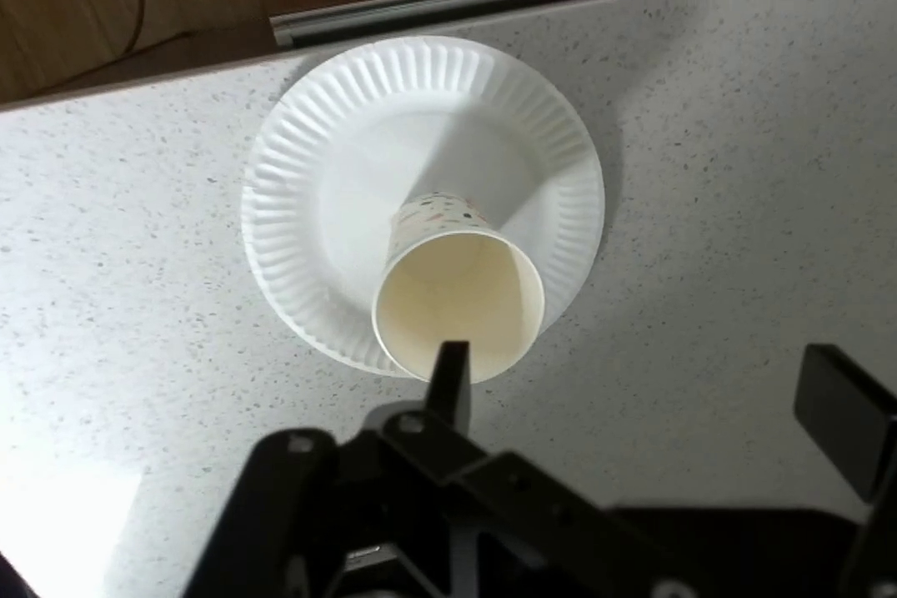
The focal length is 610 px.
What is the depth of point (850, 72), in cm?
42.1
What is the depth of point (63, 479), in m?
0.418
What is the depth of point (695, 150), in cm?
42.0
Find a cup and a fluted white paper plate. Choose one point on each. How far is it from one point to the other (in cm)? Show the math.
Cup: at (459, 292), depth ≈ 38.8 cm
Fluted white paper plate: at (423, 115), depth ≈ 36.4 cm
Gap across the image ≈ 10.7 cm
Depth gap = 38.8 − 36.4 = 2.4 cm
Total distance = √(gap across the image² + depth gap²) = √(10.7² + 2.4²) = 11.0 cm
